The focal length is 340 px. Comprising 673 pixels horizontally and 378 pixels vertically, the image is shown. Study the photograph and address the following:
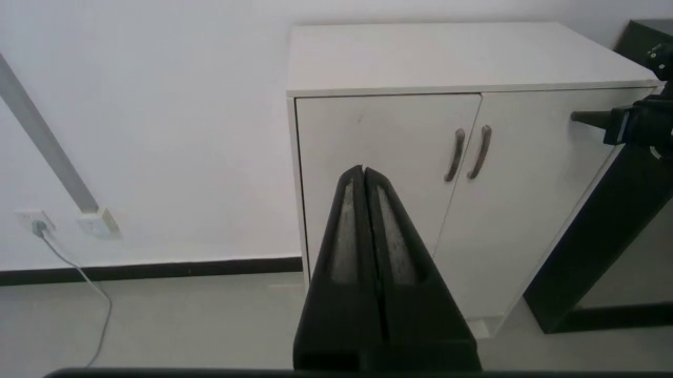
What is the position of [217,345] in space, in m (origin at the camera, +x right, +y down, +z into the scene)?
(-0.306, 0.394, 0.889)

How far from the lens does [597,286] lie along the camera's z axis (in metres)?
0.803

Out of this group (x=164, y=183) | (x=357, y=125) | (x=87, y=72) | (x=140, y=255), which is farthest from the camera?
(x=140, y=255)

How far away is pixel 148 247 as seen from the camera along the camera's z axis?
0.940 meters

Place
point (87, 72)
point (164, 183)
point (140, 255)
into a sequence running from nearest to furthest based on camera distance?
1. point (87, 72)
2. point (164, 183)
3. point (140, 255)

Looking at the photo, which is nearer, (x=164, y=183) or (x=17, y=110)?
(x=17, y=110)

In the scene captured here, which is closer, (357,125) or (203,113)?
(357,125)

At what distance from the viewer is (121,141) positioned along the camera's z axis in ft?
2.341

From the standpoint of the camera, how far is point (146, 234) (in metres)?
0.908

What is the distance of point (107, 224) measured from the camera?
84.9 cm

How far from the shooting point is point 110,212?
0.846m

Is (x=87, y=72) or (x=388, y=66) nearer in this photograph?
(x=388, y=66)

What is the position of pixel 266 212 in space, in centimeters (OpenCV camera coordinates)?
(-17.5, 4.7, 87.9)

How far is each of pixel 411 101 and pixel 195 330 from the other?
32.98 inches

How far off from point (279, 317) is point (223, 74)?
25.34 inches

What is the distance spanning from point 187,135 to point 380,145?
1.504 ft

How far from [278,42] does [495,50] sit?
1.173 feet

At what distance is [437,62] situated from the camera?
1.500ft

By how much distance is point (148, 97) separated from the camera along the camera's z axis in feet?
2.151

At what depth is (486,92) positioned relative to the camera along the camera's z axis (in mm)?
416

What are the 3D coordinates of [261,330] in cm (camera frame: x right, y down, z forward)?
(-19.8, 36.4, 91.8)

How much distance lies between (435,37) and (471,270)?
43.4cm

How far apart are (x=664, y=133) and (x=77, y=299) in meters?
1.301
